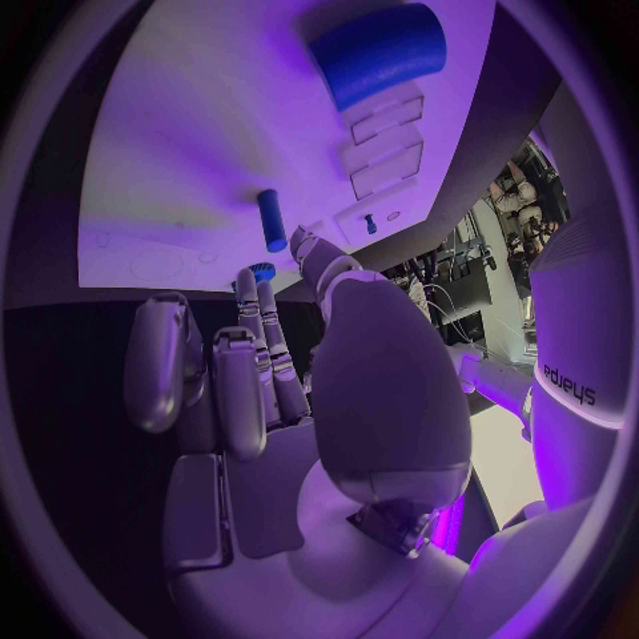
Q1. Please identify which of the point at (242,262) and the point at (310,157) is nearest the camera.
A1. the point at (310,157)

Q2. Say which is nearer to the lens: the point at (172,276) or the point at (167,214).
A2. the point at (167,214)

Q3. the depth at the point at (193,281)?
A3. around 22.5 cm

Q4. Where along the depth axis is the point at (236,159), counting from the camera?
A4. around 9.7 cm

